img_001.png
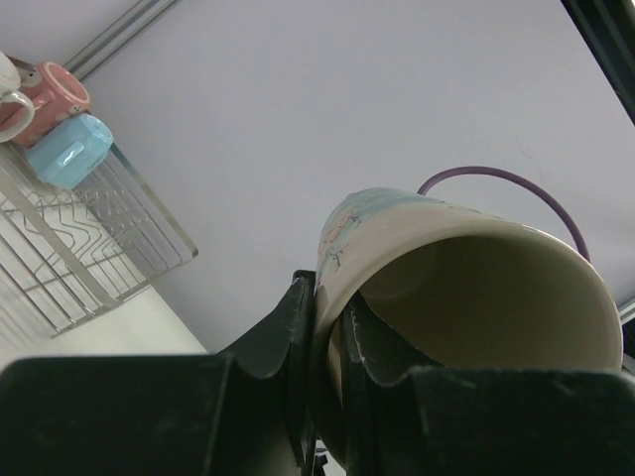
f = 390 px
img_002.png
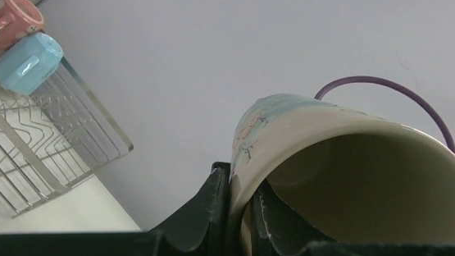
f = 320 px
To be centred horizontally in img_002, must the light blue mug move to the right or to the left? right
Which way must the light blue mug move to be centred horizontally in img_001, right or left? right
